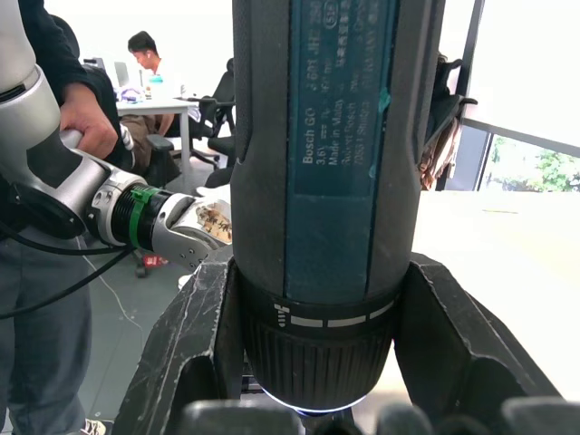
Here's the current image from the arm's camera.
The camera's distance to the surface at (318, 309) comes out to 0.068 m.
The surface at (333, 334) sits 0.071 m from the camera.
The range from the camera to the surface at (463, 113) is 1.328 m.
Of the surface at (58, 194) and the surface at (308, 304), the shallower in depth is the surface at (308, 304).
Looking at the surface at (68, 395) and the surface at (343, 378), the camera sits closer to the surface at (343, 378).
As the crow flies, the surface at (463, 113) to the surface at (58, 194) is 1.392 m.
